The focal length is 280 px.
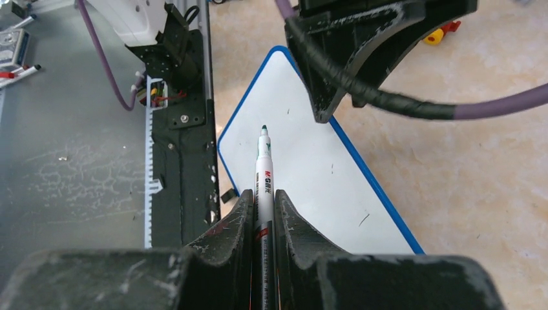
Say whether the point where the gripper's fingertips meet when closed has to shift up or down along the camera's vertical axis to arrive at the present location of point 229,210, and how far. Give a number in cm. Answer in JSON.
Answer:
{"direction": "down", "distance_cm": 6.5}

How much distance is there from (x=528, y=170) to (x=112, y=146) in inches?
26.11

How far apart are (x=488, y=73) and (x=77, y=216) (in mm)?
717

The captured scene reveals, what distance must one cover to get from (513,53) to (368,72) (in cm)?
33.7

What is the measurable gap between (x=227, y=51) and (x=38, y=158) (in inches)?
16.65

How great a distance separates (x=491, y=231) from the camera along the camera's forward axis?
0.369 meters

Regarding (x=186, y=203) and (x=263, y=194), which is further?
(x=186, y=203)

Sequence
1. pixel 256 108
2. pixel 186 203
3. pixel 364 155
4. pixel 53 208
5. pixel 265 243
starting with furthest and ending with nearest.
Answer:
1. pixel 53 208
2. pixel 186 203
3. pixel 364 155
4. pixel 256 108
5. pixel 265 243

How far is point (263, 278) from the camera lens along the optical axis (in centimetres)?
10.7

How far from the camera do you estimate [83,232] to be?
480mm

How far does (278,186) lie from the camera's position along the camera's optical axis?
13.84 inches

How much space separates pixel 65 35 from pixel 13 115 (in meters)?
0.205

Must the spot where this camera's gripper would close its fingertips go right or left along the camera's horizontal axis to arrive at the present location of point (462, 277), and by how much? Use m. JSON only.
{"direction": "right", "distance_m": 0.026}

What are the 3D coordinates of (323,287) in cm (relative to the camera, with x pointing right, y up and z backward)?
(0.6, -1.5, -3.2)

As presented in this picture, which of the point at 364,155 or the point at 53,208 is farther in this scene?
the point at 53,208

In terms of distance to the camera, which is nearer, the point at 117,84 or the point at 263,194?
the point at 263,194

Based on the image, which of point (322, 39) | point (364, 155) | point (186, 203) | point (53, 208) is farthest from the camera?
point (53, 208)

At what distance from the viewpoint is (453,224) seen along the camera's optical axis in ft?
1.246

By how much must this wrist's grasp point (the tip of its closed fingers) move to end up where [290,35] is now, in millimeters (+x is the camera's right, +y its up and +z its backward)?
(17, 115, -67)

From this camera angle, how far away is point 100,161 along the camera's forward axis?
50.9cm

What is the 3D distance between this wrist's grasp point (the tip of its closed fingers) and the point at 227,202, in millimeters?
314

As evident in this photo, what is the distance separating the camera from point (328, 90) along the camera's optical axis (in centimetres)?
22.2

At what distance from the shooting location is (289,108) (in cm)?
30.7

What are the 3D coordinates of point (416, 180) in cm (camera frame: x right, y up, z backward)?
(20.6, -3.4, -40.3)

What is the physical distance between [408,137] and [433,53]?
0.149m

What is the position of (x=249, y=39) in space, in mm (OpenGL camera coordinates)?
(-46, 220, -520)

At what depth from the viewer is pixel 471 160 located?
1.295 feet
